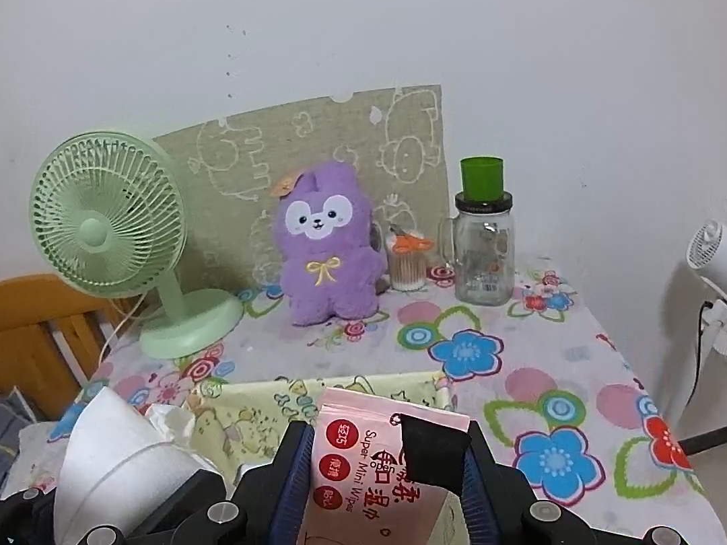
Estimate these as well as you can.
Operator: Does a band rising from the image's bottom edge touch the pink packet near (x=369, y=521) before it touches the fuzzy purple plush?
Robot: yes
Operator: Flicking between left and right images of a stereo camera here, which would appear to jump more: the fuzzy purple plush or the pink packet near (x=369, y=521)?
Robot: the pink packet
